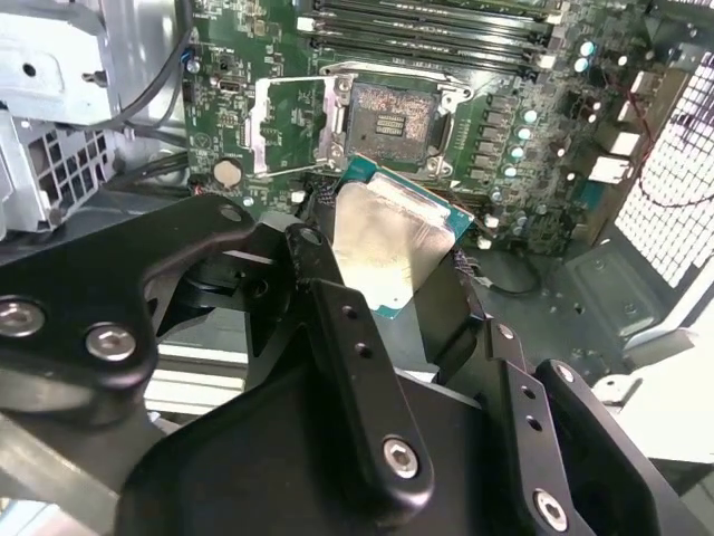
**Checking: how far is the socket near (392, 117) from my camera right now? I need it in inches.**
11.9 inches

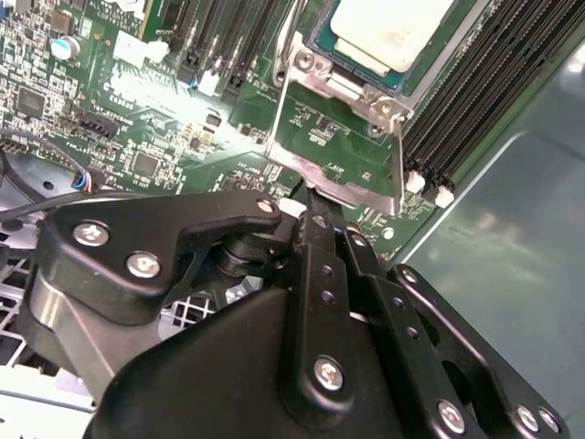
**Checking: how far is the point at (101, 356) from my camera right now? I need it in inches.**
2.4 inches

